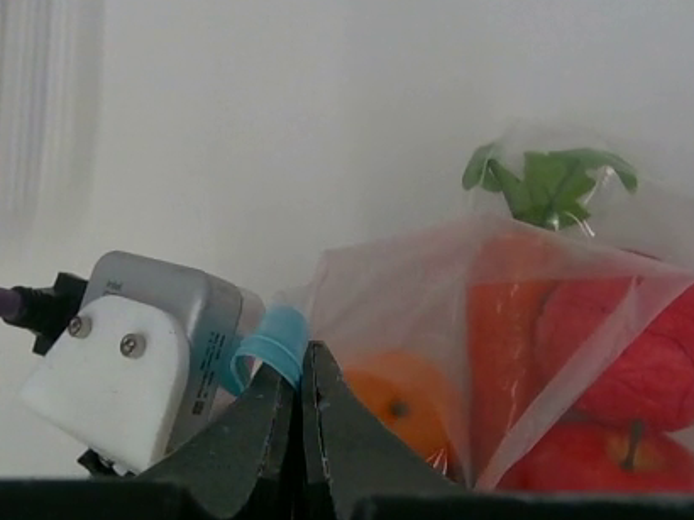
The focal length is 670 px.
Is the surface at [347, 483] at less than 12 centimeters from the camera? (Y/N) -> Y.
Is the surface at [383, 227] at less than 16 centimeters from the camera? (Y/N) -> N.
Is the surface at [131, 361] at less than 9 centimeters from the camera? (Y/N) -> N.
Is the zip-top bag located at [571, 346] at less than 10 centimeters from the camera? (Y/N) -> N.
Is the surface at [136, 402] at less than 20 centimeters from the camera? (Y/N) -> Y.
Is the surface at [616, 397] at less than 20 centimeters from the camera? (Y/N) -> N.
